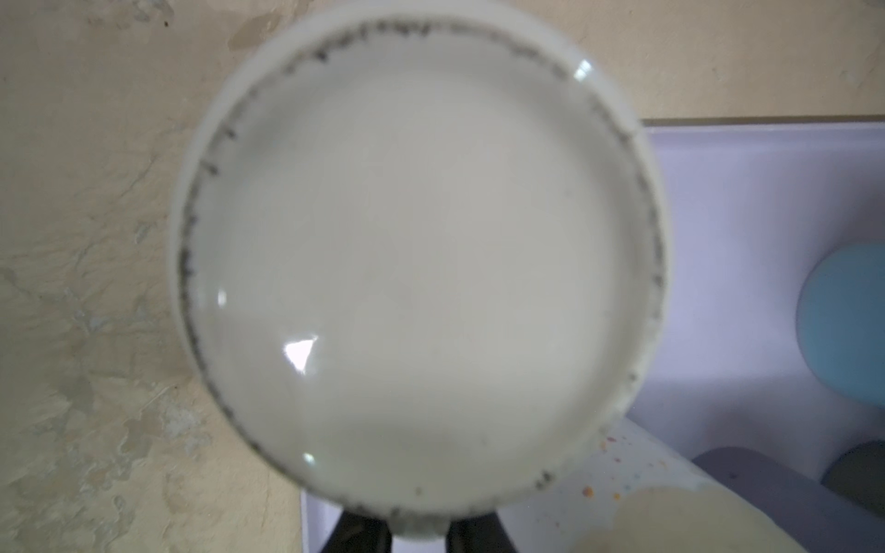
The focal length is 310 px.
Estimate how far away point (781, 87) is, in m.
0.172
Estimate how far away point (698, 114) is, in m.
0.169
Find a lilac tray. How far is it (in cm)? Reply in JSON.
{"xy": [775, 192], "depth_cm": 16.9}
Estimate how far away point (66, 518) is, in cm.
15.4
